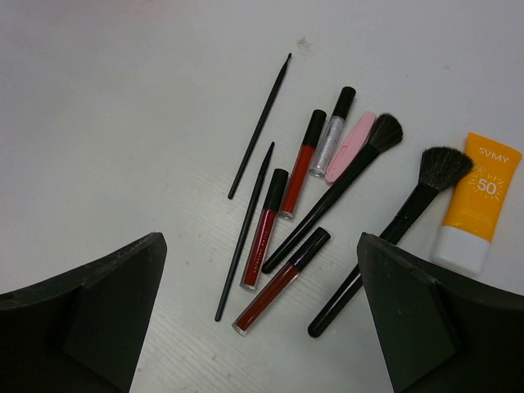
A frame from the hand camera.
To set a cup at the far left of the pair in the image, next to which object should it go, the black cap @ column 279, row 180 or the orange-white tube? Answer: the black cap
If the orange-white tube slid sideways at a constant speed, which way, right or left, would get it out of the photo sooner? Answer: right
